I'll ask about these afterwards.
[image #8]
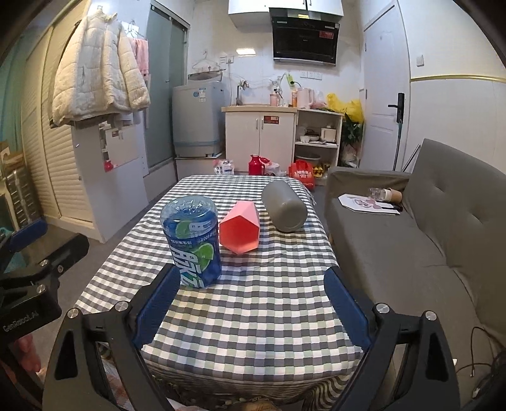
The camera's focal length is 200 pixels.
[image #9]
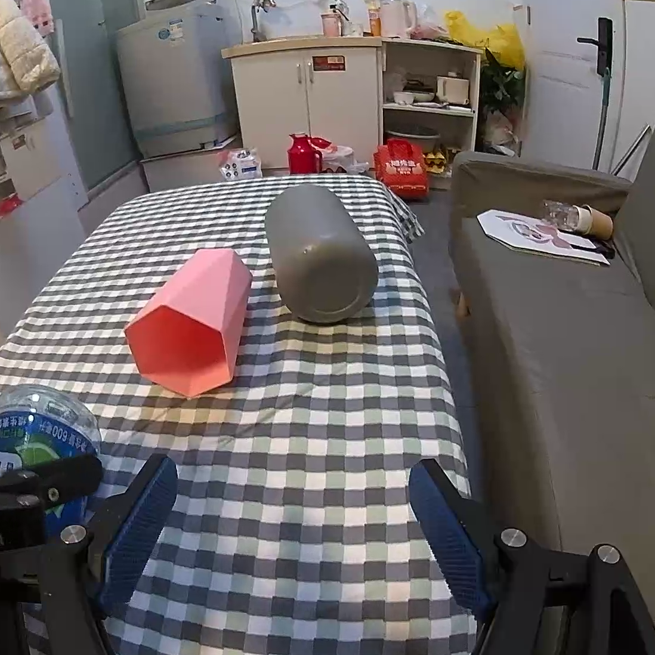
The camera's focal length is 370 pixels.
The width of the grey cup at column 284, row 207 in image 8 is 6 cm.
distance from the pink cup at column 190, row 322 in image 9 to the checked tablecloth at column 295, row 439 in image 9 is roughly 8 cm
